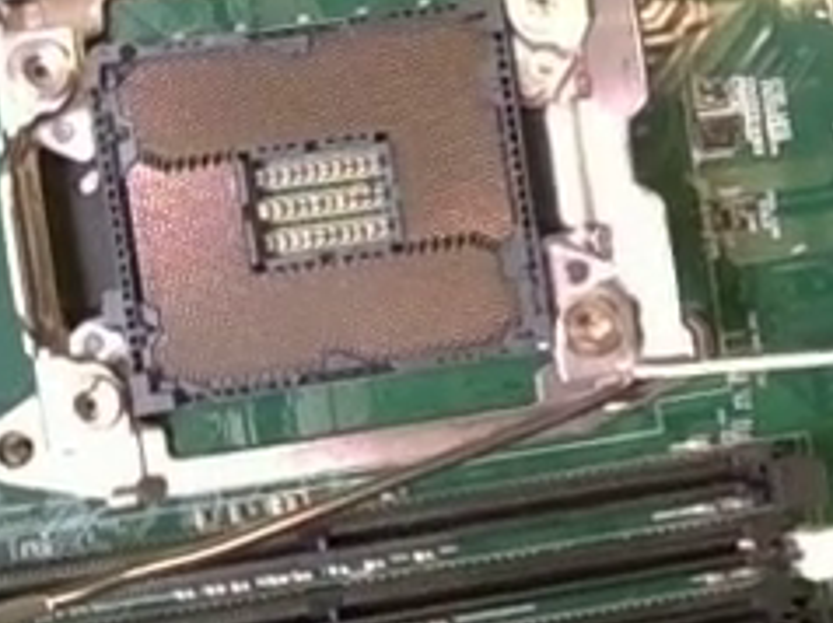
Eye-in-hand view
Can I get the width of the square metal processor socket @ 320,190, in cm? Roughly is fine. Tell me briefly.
Around 6 centimeters across.
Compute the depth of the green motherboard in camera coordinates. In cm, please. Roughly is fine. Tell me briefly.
20 centimeters.
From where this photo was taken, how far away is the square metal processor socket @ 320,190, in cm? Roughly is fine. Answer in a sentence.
The depth is 20 centimeters.
